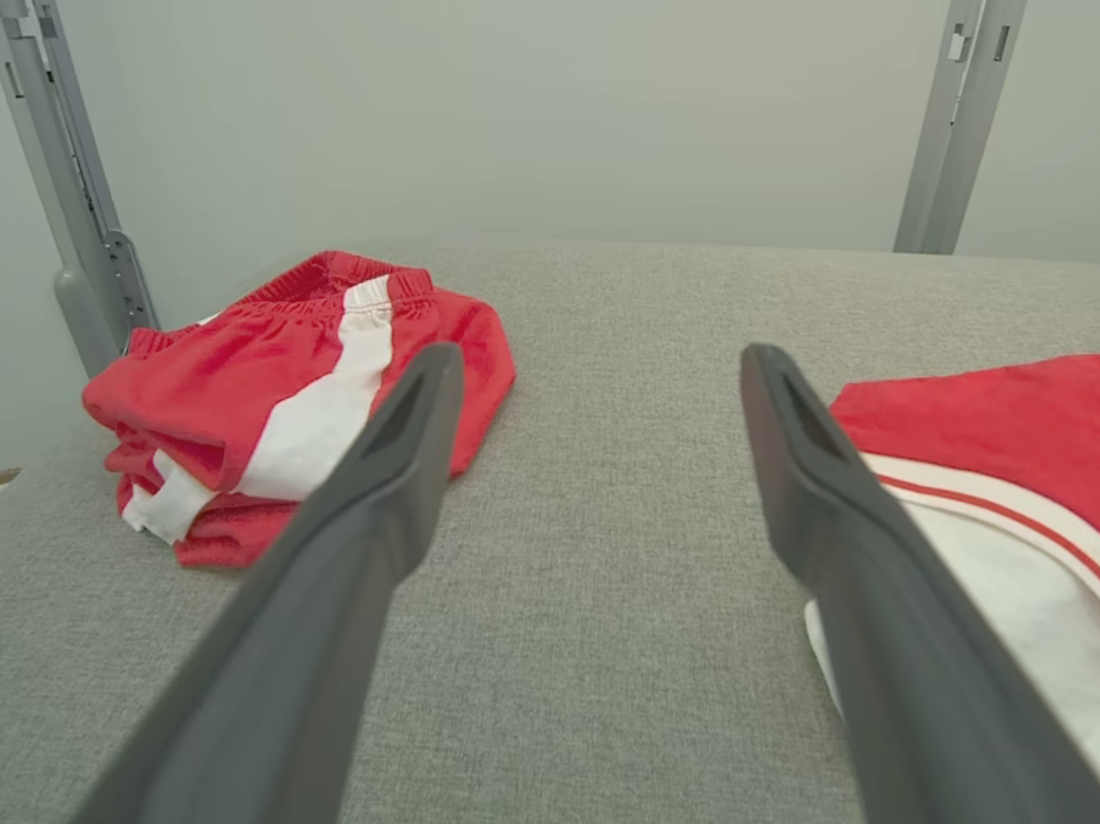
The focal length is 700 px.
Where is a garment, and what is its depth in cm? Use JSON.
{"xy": [234, 402], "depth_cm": 26.0}
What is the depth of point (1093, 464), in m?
0.223
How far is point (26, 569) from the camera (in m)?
0.264
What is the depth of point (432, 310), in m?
0.347
